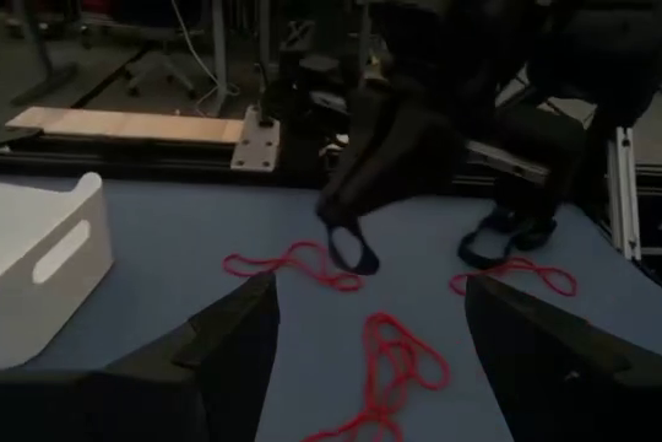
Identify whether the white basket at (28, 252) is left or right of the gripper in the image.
Easy: left.
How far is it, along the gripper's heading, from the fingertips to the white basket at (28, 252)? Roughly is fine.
12 cm in the pointing direction.
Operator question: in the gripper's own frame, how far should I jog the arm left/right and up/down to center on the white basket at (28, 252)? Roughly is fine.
It's 20 cm left and 4 cm down.
